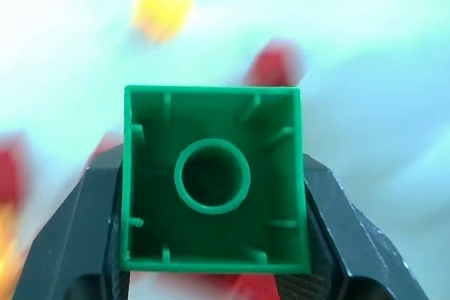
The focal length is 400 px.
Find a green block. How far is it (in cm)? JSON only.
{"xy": [220, 175], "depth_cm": 8.0}
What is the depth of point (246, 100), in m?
0.073
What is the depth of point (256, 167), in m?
0.077
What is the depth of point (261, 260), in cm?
6.7
